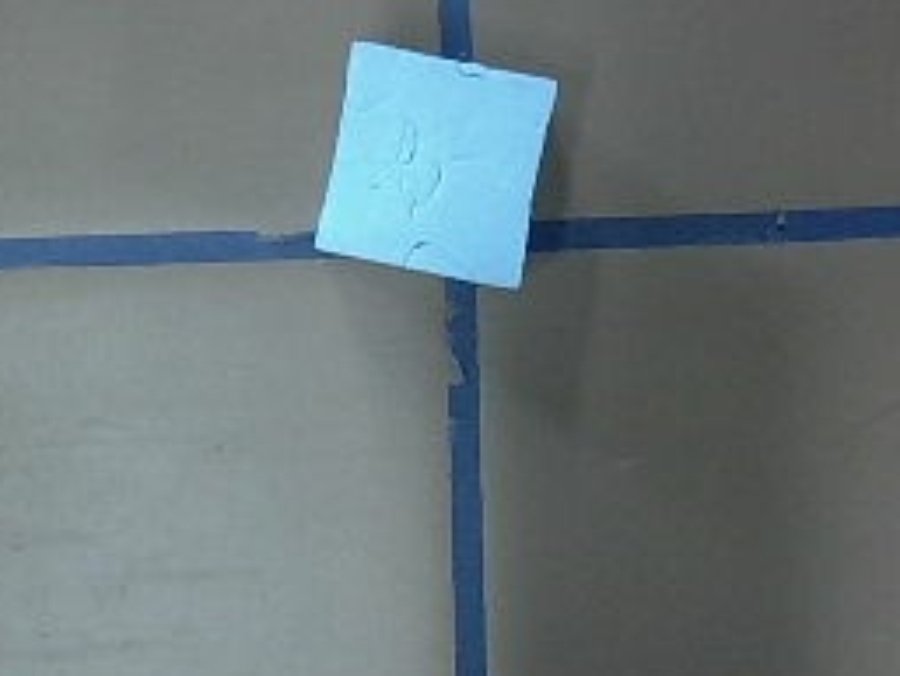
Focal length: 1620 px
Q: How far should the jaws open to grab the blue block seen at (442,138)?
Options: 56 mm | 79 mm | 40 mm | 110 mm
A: 56 mm
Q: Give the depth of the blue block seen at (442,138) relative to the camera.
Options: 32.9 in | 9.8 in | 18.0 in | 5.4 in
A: 18.0 in
